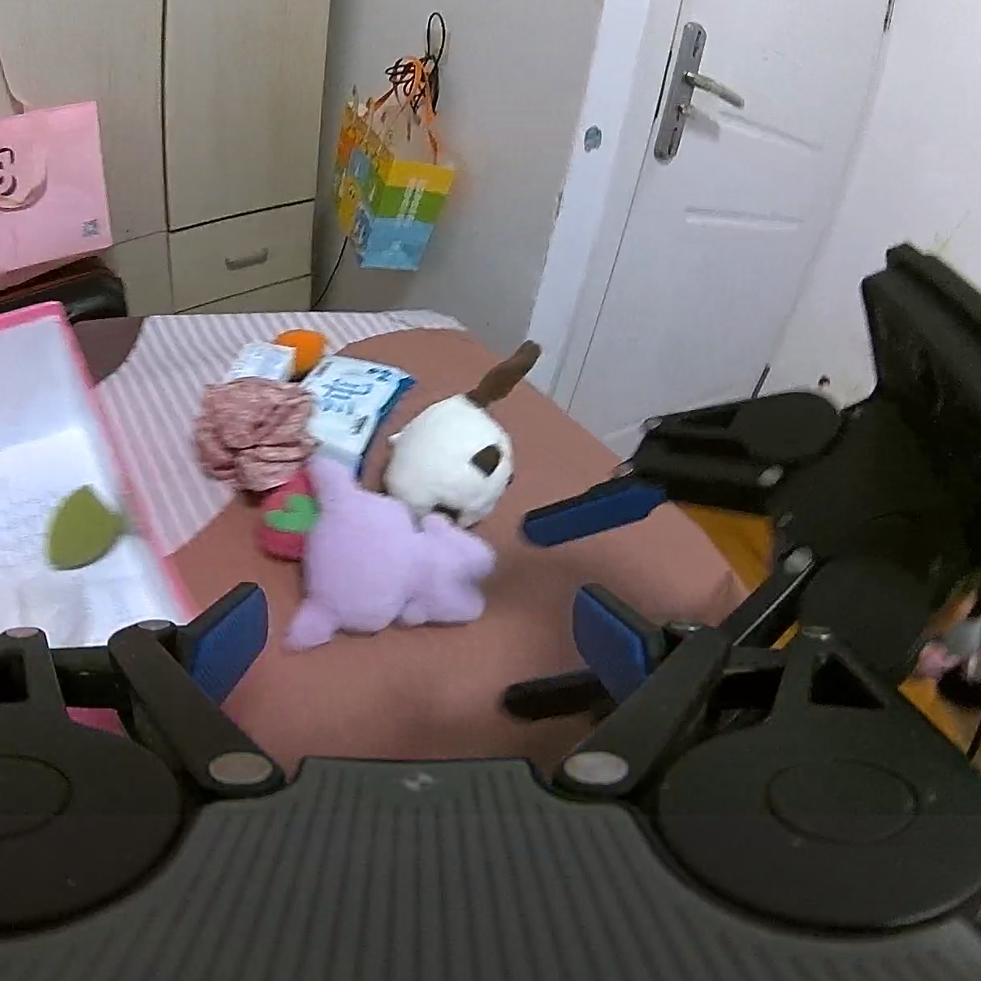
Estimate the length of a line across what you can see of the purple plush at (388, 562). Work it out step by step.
Real size ≈ 9.7 cm
Opposite edges: (305, 552), (487, 575)
Apparent size = √((487 − 305)² + (575 − 552)²) = 183 px
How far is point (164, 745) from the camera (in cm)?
6.6
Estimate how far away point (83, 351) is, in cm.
50.5
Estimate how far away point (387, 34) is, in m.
0.90
